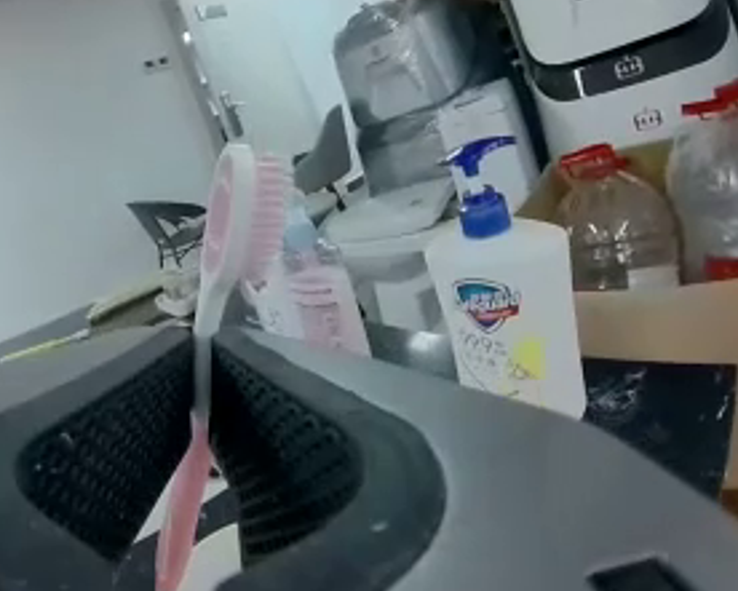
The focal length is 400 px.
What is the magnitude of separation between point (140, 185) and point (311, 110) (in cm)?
161.9

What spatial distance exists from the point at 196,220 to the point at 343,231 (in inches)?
47.03

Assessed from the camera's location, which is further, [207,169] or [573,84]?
[207,169]

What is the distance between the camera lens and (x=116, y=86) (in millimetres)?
1975

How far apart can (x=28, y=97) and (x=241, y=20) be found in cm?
178.5

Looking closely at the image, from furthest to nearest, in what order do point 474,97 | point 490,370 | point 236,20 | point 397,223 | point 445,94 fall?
point 236,20 → point 445,94 → point 397,223 → point 474,97 → point 490,370

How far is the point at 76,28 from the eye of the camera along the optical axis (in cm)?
167.2

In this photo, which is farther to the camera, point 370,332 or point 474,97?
point 474,97

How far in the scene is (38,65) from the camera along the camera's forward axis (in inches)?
61.91

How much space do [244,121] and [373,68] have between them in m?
1.682

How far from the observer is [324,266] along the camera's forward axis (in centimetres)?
36.9

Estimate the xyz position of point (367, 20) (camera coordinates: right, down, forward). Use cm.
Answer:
(6.3, -96.4, 128.1)

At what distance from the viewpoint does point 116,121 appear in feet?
6.659

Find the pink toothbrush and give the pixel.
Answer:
(217, 287)

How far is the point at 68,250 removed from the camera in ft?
6.515

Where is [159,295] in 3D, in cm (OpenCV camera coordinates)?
(-41.1, 2.2, 76.7)

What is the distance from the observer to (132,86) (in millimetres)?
2052

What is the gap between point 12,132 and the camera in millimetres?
1571
